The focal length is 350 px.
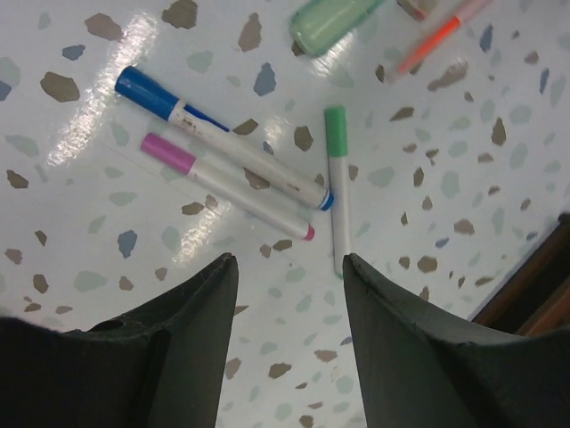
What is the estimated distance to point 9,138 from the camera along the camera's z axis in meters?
0.19

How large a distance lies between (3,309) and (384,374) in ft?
0.83

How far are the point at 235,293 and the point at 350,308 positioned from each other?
47mm

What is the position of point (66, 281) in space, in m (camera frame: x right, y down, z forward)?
(-0.148, 0.040, 0.227)

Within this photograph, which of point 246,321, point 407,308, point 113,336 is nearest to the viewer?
point 113,336

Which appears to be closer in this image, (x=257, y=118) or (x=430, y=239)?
(x=257, y=118)

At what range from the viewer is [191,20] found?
7.56 inches

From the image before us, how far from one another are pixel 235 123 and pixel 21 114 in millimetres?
117

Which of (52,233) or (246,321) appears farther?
(246,321)

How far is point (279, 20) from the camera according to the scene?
0.658 ft

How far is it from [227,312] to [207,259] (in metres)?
0.12

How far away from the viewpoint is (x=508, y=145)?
259 mm

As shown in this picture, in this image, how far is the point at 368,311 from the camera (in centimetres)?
10.0

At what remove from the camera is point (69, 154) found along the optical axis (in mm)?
202

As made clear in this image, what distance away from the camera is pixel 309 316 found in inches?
10.82

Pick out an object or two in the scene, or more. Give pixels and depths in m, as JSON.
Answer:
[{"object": "green-capped pen", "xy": [337, 178], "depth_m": 0.235}]

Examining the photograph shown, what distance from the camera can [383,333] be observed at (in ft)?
0.28

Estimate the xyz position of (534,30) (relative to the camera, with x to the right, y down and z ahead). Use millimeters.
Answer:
(164, -127, 233)
